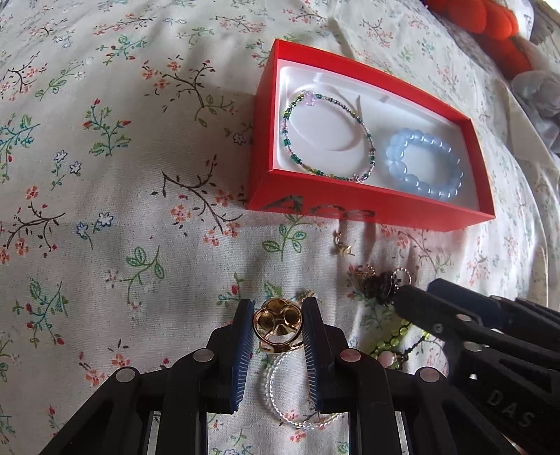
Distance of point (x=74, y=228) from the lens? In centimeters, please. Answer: 10.5cm
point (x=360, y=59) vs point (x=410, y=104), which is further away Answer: point (x=360, y=59)
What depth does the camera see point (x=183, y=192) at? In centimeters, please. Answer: 13.3cm
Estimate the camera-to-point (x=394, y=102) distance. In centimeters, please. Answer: 14.5cm
